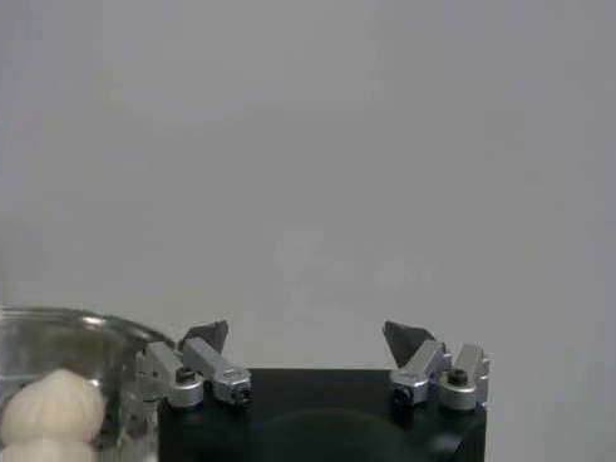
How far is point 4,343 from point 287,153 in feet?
1.25

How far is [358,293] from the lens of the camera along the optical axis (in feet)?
1.61

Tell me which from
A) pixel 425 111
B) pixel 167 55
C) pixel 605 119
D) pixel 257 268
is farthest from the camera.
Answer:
pixel 167 55

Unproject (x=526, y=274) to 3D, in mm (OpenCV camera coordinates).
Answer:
(212, 42, 408)

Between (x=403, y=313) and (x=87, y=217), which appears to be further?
(x=87, y=217)

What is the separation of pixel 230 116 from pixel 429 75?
0.27m

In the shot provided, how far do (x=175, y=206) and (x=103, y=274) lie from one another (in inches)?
7.42

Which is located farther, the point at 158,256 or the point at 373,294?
the point at 158,256

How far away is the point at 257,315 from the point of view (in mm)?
546

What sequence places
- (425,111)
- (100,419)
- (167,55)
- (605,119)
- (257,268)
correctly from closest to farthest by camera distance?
(100,419), (605,119), (425,111), (257,268), (167,55)

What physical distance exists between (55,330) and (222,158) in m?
0.30

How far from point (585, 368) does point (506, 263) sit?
0.11m

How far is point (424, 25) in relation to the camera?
47.4cm

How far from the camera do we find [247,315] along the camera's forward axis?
55.3 centimetres

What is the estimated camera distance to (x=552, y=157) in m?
0.41

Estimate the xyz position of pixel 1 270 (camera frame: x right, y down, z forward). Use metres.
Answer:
(-0.609, 0.078, 0.781)

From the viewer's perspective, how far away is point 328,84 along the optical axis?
0.52 meters

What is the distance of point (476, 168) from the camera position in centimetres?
43.8

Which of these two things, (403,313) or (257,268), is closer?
(403,313)

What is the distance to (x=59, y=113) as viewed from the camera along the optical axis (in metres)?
0.72

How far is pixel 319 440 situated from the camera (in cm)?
12.6

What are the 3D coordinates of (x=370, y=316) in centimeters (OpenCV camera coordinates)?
(7.2, 10.0, 48.3)

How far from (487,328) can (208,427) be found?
1.190ft
